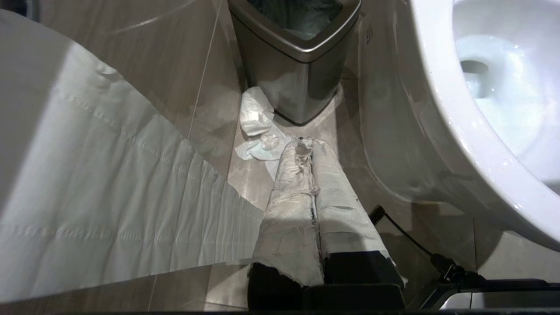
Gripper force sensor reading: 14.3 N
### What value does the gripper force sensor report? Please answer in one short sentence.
The gripper force sensor reports 14.3 N.

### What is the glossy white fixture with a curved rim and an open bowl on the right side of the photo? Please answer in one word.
Toilet

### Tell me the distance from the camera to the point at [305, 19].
63.3 cm

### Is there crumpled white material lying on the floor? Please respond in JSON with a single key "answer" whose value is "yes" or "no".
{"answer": "yes"}

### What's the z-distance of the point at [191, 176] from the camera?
23.7 cm

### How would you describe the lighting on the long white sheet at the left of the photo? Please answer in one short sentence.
The sheet is unevenly lit, with some areas brighter and others in shadow.

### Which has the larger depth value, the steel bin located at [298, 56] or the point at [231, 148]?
the point at [231, 148]

